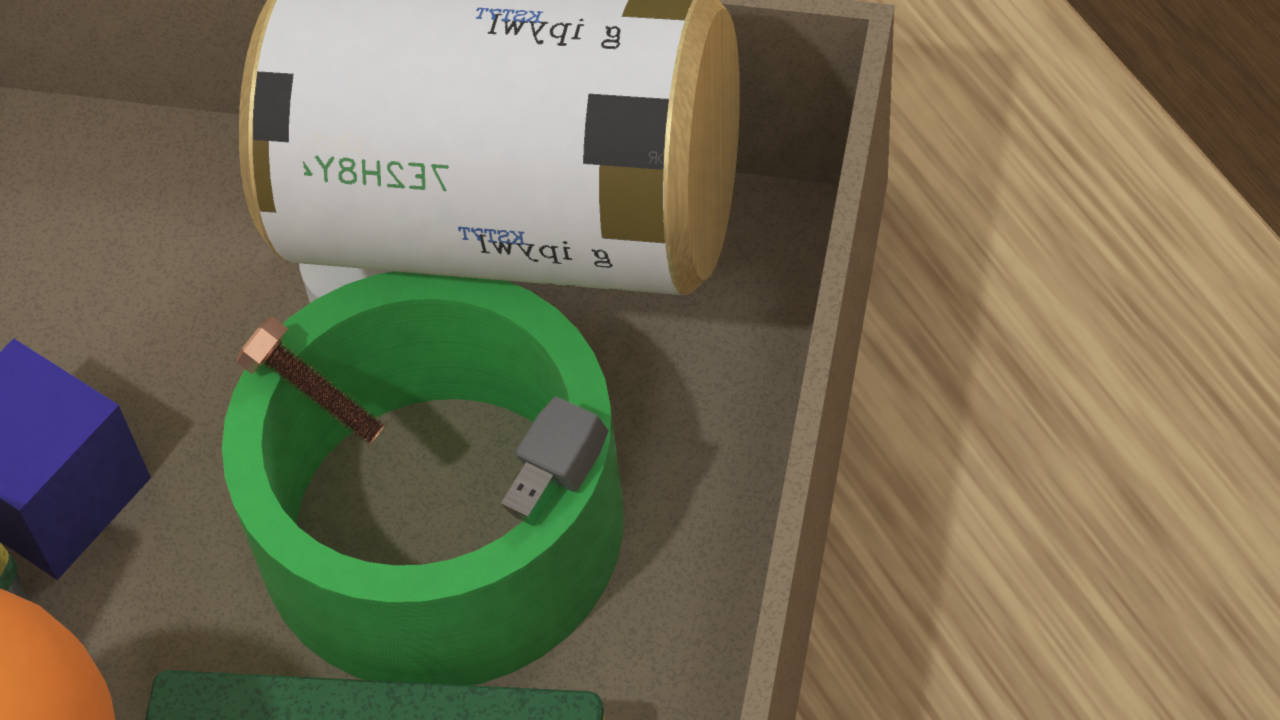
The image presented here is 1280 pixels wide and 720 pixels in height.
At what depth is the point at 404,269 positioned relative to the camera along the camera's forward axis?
622mm

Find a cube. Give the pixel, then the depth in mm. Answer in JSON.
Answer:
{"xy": [59, 461], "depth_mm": 627}

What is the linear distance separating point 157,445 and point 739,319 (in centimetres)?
16.0

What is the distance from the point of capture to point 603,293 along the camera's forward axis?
69.0 cm

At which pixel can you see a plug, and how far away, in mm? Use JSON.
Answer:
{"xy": [554, 457], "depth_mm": 592}

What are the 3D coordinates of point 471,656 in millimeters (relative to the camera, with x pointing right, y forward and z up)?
(-41, 615, -72)

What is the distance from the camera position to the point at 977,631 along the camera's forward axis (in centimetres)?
63.1

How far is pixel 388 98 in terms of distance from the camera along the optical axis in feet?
1.937

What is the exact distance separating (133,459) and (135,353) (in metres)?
0.044

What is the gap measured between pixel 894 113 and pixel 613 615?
17.9cm

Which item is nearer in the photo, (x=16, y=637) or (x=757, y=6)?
(x=16, y=637)

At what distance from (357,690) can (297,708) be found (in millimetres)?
15

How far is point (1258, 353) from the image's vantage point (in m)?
0.670

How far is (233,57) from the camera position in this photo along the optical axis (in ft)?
2.325

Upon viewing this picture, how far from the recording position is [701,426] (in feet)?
2.181

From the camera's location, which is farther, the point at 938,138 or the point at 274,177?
the point at 938,138

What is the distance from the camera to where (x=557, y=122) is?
582mm

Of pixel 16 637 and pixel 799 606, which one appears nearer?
pixel 16 637

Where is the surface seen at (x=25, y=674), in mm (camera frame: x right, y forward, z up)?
(-123, 506, -63)
